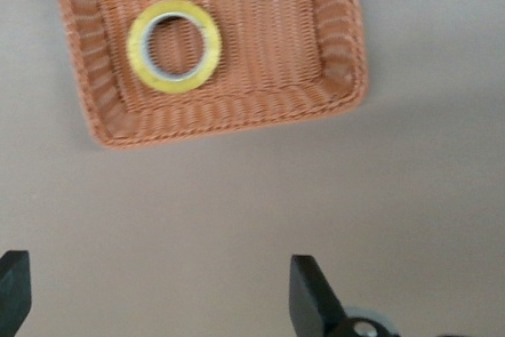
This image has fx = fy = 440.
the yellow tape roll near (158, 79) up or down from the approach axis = up
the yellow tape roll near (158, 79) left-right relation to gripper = left
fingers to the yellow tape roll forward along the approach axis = 38.5 cm
